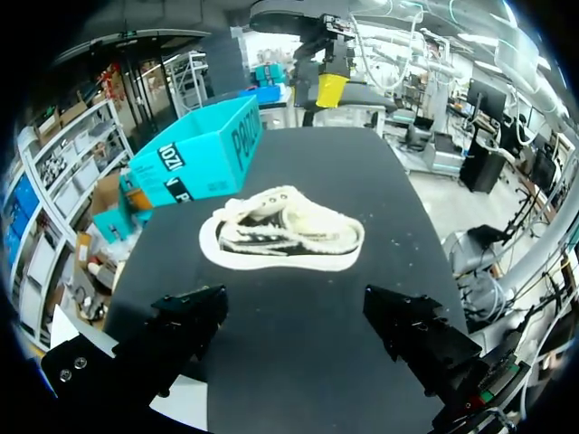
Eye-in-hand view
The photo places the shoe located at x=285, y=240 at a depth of 0.23 meters.
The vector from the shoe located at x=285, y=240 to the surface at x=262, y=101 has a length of 1.42 meters.
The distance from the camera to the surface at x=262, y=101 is 1.25 meters.
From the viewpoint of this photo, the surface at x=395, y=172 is 0.44 meters away.
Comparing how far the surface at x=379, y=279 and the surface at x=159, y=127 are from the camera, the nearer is the surface at x=379, y=279.
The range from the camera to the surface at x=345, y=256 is 0.25 meters.
